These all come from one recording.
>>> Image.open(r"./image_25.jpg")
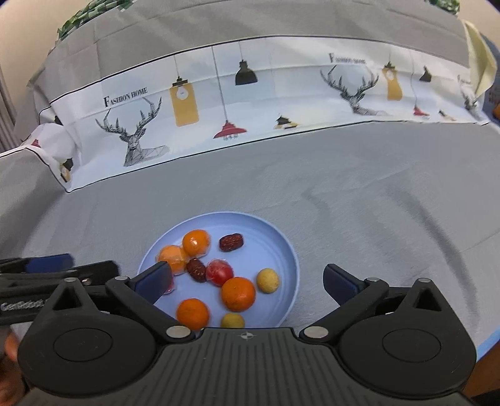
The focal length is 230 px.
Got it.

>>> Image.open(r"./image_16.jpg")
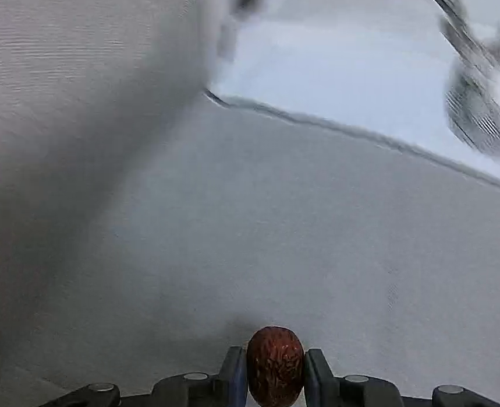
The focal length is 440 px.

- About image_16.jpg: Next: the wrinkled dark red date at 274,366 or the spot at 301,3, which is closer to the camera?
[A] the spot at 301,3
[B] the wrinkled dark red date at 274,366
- [B] the wrinkled dark red date at 274,366
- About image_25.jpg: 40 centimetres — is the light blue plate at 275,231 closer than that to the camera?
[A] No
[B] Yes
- [B] Yes
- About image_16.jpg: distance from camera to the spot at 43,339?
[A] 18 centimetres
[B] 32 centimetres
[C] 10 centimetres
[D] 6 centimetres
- [A] 18 centimetres
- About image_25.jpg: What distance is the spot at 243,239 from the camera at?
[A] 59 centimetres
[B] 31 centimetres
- [B] 31 centimetres
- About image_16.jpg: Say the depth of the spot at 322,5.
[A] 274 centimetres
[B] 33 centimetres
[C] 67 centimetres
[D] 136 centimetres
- [B] 33 centimetres
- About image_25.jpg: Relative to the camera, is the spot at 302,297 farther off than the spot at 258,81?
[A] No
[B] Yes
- [A] No
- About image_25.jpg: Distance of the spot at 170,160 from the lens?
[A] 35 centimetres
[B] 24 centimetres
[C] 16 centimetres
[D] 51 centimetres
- [D] 51 centimetres
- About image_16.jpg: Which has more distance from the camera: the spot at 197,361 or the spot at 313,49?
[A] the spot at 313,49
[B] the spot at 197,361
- [A] the spot at 313,49
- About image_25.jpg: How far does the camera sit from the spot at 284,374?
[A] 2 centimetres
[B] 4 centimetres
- [B] 4 centimetres
